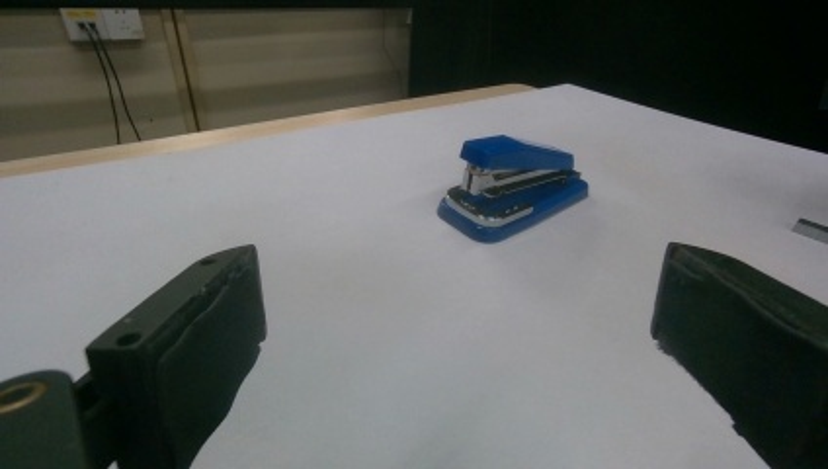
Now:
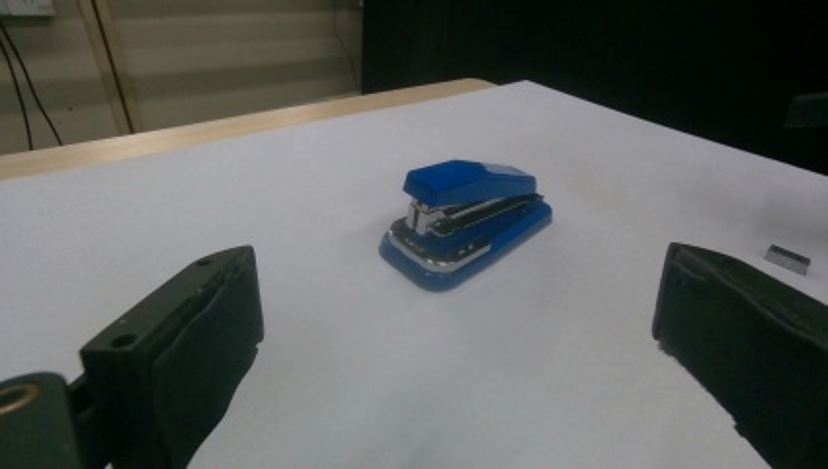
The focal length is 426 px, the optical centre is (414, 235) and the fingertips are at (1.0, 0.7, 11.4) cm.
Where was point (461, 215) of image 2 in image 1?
[508, 183]
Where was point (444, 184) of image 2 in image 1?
[494, 151]
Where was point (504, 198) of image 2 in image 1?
[545, 171]
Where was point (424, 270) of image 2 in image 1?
[476, 225]
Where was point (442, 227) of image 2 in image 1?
[491, 190]
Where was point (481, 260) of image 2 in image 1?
[526, 220]
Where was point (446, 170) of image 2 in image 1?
[495, 142]
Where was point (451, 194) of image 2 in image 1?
[500, 159]
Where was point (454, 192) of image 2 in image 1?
[502, 158]
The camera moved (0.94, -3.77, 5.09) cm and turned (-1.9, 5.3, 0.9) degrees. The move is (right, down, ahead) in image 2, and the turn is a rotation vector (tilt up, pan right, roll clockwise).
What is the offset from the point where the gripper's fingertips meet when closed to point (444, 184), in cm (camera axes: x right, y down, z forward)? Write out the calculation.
In image 1: (494, 151)
Lens distortion: small
Without the rotation = (494, 151) rotated by (1.9, -5.3, -0.9) degrees = (453, 136)
Shift in y = 136 − 184 = -48 px
Pixels from centre = 136 − 235 = -99 px
Depth = (focal length × move down − pixels from centre × move ahead) ÷ shift = (426 × (-3.77) − (-99) × 5.09) ÷ (-48) = (-1606.02 − (-503.91)) ÷ (-48) = -1102.11 ÷ (-48) = 23.0 cm
Right of the camera = (x − centre x) × depth ÷ focal length = (444 − 414) × 23.0 ÷ 426 = 1.6 cm
Down from the camera = (y − centre y) × depth ÷ focal length = (184 − 235) × 23.0 ÷ 426 = -2.8 cm
From the fingertips = (right, down, depth) − fingertips = (1.6, -2.8, 23.0) − (1.0, 0.7, 11.4) = (0.6, -3.5, 11.6) cm
Would closing now pinch that exact spot? no
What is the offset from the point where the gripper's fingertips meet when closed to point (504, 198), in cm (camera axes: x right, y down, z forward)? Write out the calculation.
In image 1: (545, 171)
Lens distortion: small
Without the rotation = (545, 171) rotated by (1.9, -5.3, -0.9) degrees = (502, 156)
Shift in y = 156 − 198 = -42 px
Pixels from centre = 156 − 235 = -79 px
Depth = (focal length × move down − pixels from centre × move ahead) ÷ shift = (426 × (-3.77) − (-79) × 5.09) ÷ (-42) = (-1606.02 − (-402.11)) ÷ (-42) = -1203.91 ÷ (-42) = 28.7 cm
Right of the camera = (x − centre x) × depth ÷ focal length = (504 − 414) × 28.7 ÷ 426 = 6.1 cm
Down from the camera = (y − centre y) × depth ÷ focal length = (198 − 235) × 28.7 ÷ 426 = -2.5 cm
From the fingertips = (right, down, depth) − fingertips = (6.1, -2.5, 28.7) − (1.0, 0.7, 11.4) = (5.1, -3.2, 17.3) cm
Would closing now pinch that exact spot? no
